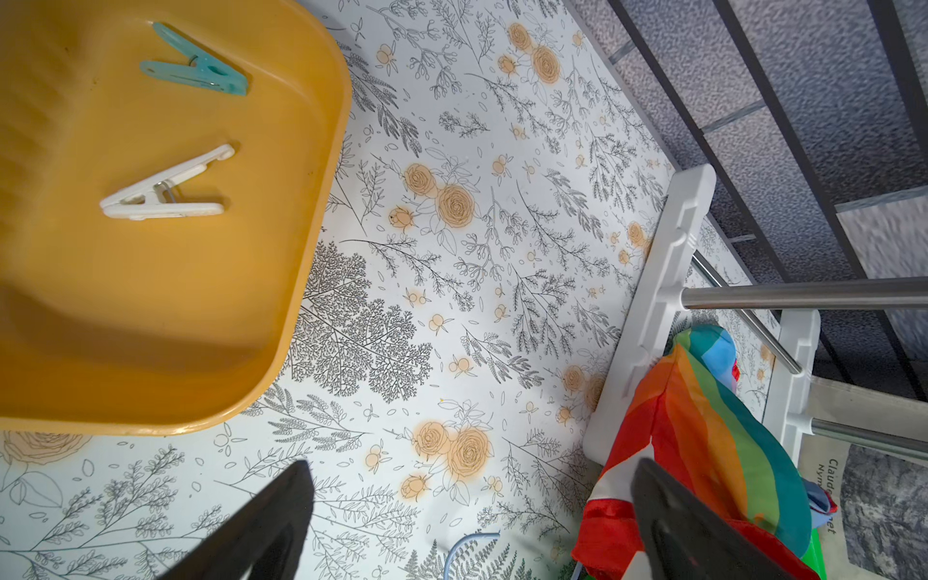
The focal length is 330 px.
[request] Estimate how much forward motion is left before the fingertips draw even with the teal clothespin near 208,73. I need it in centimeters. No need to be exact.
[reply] 20 cm.
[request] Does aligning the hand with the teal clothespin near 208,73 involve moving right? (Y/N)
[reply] N.
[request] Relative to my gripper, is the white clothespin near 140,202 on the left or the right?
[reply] Left.
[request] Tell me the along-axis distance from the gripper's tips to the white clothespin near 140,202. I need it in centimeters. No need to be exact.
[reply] 15 cm.
